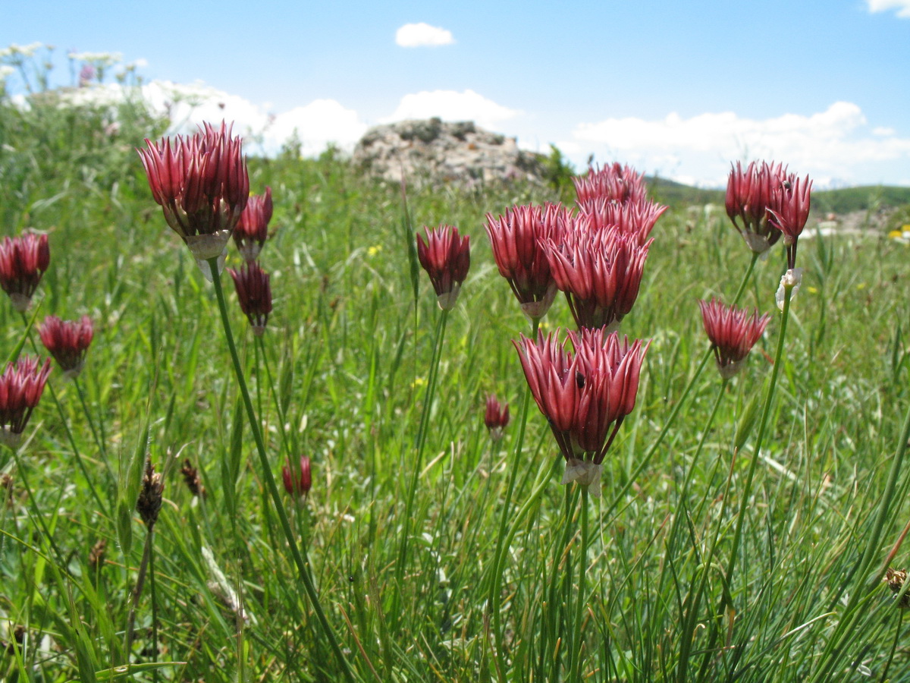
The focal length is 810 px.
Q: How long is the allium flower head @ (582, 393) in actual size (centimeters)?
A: around 3.9 centimeters
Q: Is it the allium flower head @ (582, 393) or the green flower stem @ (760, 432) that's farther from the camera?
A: The green flower stem, it's more distant.
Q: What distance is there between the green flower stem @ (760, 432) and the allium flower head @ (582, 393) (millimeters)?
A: About 85 millimeters, straight-line.
